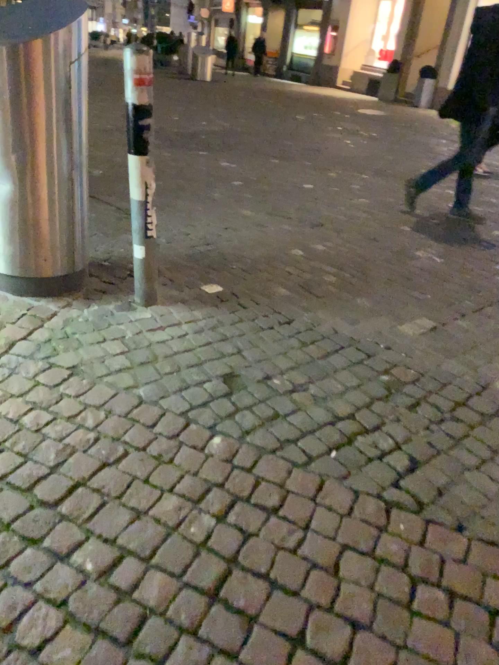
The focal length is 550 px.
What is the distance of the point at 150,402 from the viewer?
6.65 feet

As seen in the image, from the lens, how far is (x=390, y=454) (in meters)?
1.92

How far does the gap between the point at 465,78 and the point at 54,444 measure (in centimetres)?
393

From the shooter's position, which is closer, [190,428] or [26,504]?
[26,504]

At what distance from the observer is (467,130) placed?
13.8 feet

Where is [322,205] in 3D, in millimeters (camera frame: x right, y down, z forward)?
(628, -1023, 4664)

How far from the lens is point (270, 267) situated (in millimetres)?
3348

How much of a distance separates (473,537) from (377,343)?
1.14 metres

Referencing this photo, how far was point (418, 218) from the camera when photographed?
457cm

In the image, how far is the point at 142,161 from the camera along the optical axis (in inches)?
93.4

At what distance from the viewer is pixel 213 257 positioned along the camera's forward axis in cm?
341

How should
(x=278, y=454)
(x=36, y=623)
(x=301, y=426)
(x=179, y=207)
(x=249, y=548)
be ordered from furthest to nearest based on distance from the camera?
(x=179, y=207) > (x=301, y=426) > (x=278, y=454) > (x=249, y=548) > (x=36, y=623)

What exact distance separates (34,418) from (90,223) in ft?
7.10

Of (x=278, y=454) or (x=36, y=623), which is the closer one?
(x=36, y=623)

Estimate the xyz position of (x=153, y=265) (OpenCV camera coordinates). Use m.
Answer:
(-0.53, -0.34, 3.08)

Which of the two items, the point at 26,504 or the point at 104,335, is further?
the point at 104,335

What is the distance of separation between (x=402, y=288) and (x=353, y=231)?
1.03 m

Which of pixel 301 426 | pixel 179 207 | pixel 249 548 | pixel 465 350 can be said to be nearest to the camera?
pixel 249 548

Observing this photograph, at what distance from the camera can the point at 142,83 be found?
2225 mm

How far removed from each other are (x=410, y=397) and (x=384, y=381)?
0.43 ft

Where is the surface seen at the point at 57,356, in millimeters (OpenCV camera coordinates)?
(-779, 125, 2230)

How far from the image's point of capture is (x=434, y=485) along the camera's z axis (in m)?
1.81

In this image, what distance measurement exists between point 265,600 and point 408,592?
0.38 meters
